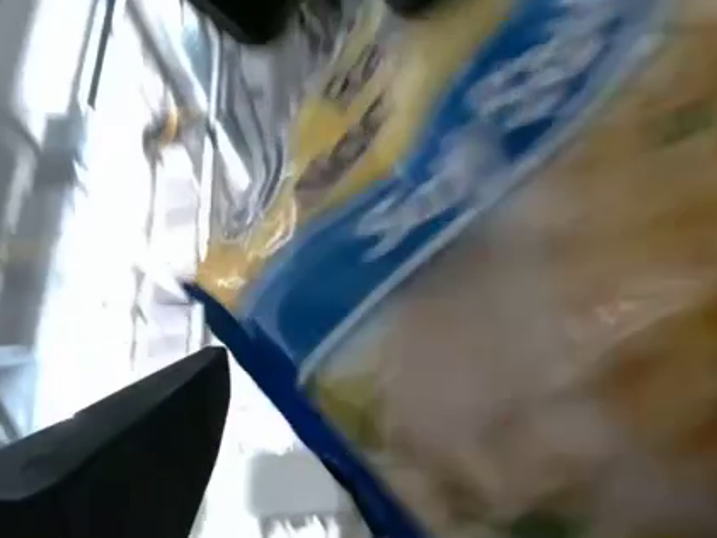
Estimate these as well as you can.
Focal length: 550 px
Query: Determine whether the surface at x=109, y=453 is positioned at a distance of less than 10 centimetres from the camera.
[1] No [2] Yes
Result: 2
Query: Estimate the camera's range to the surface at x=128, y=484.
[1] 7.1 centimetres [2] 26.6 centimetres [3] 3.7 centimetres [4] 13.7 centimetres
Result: 1
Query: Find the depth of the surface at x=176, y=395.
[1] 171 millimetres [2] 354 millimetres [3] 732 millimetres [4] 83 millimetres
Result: 4
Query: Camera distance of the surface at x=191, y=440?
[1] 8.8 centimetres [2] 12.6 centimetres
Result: 1
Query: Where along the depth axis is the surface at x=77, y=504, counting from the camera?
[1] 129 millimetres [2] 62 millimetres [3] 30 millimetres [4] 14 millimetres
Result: 2
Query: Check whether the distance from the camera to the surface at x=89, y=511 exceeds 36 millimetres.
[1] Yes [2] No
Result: 1
